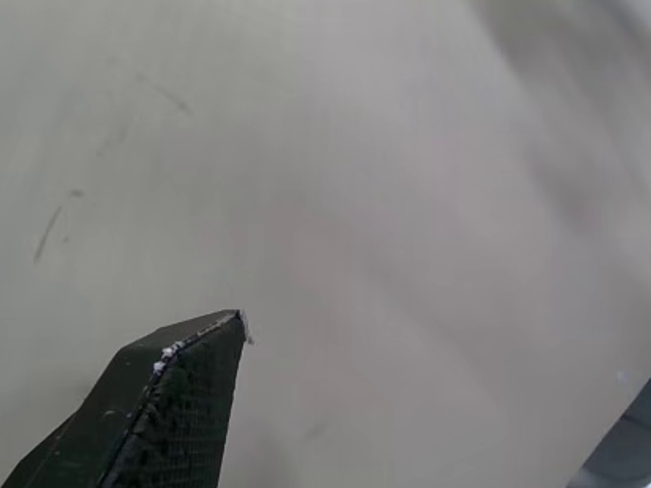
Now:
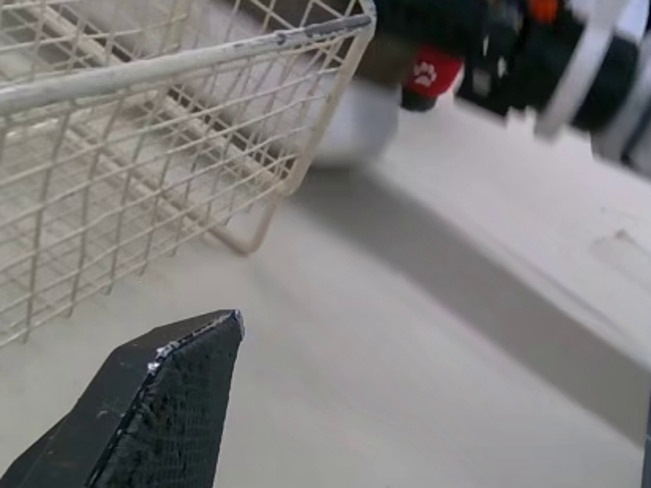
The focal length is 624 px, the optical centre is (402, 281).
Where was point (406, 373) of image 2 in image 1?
[582, 70]
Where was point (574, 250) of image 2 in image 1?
out of view
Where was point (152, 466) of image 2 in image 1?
on the gripper
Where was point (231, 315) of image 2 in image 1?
on the gripper
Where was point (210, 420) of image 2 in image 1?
on the gripper
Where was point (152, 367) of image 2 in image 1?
on the gripper
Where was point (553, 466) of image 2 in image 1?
out of view
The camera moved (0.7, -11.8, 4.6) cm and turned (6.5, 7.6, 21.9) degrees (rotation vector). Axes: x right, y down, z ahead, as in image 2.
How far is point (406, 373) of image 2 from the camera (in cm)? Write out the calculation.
In image 1: (582, 70)
Lens distortion: small
Without the rotation = (582, 70) rotated by (-6.5, -7.6, -21.9) degrees = (420, 115)
Parallax in y = 115 − 373 = -258 px
Pixels from centre = 115 − 281 = -166 px
Depth = (focal length × move down − pixels from centre × move ahead) / parallax = (624 × (-11.8) − (-166) × 4.6) / (-258) = (-7363.2 − (-763.6)) / (-258) = -6599.6 / (-258) = 25.6 cm
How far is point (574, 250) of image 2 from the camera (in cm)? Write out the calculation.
In image 1: out of view, so can't triangulate
Estimated depth ≈ 40.6 cm
